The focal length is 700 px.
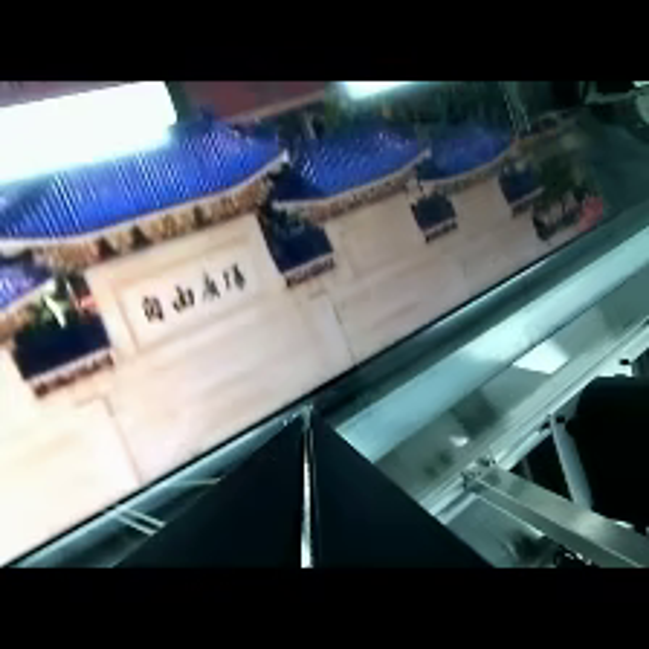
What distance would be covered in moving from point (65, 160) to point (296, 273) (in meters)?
0.18

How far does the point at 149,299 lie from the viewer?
0.45m

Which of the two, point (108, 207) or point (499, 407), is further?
point (499, 407)

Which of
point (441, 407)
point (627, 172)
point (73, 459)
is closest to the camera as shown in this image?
point (73, 459)

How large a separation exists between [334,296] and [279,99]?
15.3 cm

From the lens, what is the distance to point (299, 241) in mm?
524

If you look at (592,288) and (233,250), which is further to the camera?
(592,288)

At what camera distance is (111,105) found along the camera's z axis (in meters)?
0.44

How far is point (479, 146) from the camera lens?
0.65 meters

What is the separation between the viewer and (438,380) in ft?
1.90

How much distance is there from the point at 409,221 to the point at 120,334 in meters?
0.28

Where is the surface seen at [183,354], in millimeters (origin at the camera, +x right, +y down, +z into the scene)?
(-79, 13, 464)

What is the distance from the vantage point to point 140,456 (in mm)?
444

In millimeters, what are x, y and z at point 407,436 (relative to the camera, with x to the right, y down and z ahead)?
(83, 80, 554)

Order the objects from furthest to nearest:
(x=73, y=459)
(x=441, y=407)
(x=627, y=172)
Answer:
1. (x=627, y=172)
2. (x=441, y=407)
3. (x=73, y=459)

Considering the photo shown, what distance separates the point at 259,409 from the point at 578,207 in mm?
447

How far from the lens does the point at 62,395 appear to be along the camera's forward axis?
41.6 centimetres

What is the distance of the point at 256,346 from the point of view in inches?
19.62

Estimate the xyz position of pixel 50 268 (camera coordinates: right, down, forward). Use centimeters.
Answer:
(-15.0, -4.0, 41.5)

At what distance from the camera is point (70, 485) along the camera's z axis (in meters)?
0.42

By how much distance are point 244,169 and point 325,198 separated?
7.4 cm

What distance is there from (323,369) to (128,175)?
201 mm
